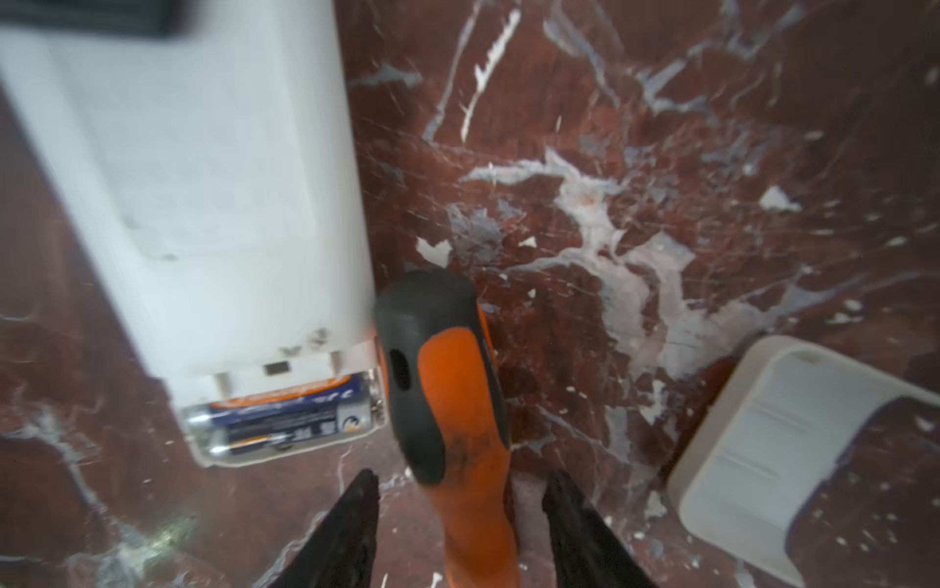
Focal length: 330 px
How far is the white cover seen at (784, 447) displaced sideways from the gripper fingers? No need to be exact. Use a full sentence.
The left-right offset of the white cover seen at (784, 447) with respect to the end effector is 0.09 m to the right.

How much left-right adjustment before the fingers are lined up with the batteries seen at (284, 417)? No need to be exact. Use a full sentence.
The horizontal offset in the image from the tool tip to the batteries seen at (284, 417) is 0.04 m to the left.

